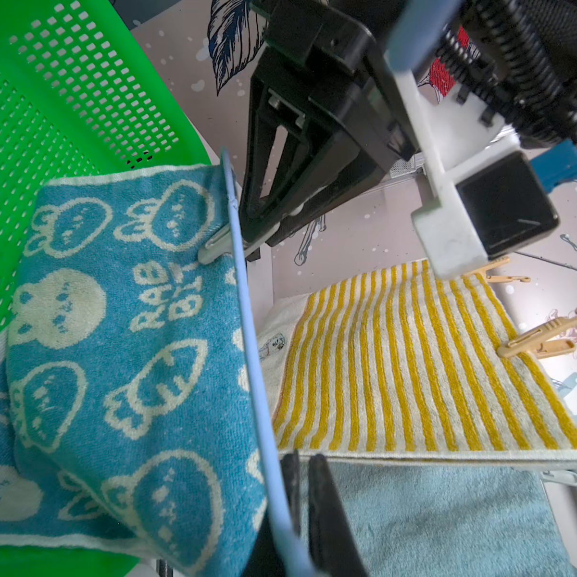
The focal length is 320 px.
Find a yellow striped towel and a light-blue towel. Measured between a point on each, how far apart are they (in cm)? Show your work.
Yellow striped towel: pixel (391, 381), depth ≈ 31.5 cm
Light-blue towel: pixel (128, 415), depth ≈ 17.1 cm
Offset across the image ≈ 17.9 cm
Depth offset = 31.5 − 17.1 = 14.4 cm
Distance = √(offset across the image² + depth offset²) = √(17.9² + 14.4²) = 23.0 cm
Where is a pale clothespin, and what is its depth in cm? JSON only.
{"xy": [535, 341], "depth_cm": 27.9}
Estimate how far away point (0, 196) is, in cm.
25.1
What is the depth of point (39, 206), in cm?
24.4
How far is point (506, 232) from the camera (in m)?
0.118
